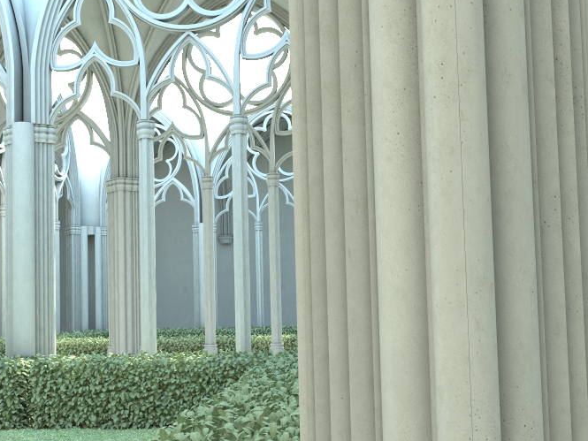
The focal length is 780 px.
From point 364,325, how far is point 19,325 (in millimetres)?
9348

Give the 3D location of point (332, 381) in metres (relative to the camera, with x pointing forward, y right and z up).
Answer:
(1.75, 0.09, -0.36)

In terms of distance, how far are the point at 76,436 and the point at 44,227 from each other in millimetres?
3165

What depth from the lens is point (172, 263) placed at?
27.9 meters

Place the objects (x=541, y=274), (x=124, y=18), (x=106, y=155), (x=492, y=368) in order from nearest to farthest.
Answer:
(x=492, y=368), (x=541, y=274), (x=124, y=18), (x=106, y=155)

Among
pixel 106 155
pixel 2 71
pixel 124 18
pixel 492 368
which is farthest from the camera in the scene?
pixel 106 155

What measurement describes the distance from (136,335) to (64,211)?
580 inches

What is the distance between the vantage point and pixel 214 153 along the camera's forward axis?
15342 millimetres

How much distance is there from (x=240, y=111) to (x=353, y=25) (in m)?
8.85

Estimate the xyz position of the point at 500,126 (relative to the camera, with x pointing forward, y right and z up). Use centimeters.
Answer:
(165, 43, 19)

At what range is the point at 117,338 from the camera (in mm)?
14862

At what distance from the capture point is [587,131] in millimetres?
1827

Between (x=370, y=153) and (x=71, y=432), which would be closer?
(x=370, y=153)

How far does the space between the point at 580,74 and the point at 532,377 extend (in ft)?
2.31

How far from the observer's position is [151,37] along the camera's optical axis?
583 inches

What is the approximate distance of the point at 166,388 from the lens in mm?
9293

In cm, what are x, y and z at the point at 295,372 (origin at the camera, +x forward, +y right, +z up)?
(677, 1, -132)

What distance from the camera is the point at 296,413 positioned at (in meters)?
3.96

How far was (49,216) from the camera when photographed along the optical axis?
1064cm

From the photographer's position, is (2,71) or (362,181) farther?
(2,71)

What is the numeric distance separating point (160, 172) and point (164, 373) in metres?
19.5

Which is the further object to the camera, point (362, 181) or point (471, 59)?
point (362, 181)

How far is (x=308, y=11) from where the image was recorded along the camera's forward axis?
1.89 m
